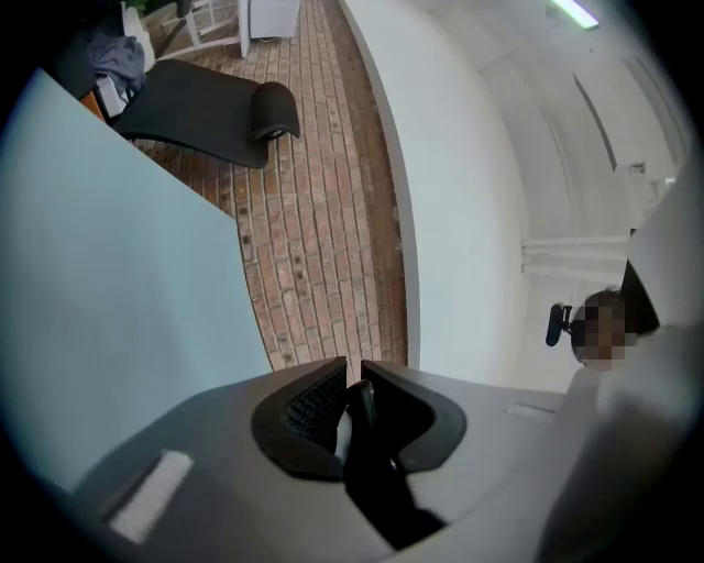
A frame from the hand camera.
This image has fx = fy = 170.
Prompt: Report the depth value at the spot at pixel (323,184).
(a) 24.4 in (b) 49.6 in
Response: (a) 24.4 in

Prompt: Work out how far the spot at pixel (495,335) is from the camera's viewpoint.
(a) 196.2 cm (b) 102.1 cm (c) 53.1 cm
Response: (b) 102.1 cm

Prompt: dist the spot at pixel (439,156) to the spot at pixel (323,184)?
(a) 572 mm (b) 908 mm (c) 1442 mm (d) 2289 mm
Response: (a) 572 mm

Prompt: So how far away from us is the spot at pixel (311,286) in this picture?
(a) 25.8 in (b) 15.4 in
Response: (a) 25.8 in

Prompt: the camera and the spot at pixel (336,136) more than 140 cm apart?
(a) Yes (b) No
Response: (b) No

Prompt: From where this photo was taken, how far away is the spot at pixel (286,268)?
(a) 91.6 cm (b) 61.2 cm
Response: (b) 61.2 cm

